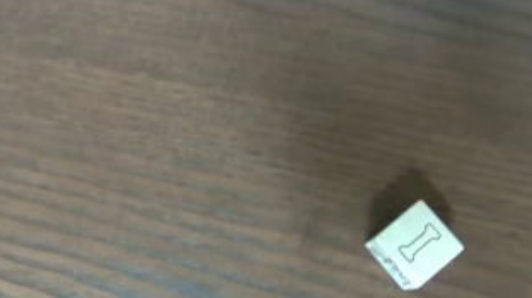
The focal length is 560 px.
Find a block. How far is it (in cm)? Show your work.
Position in the image: (416, 246)
Edges: (387, 270), (444, 223)
Size in pixels = sqrt((444 - 387)**2 + (270 - 223)**2) = 74 px
Physical size ~ 3.4 cm
Depth = focal length * physical size / size in pixels = 560 * 3.4 / 74 = 25.7 cm
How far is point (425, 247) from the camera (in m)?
0.256
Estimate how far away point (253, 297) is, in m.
0.286
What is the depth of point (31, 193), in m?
0.301
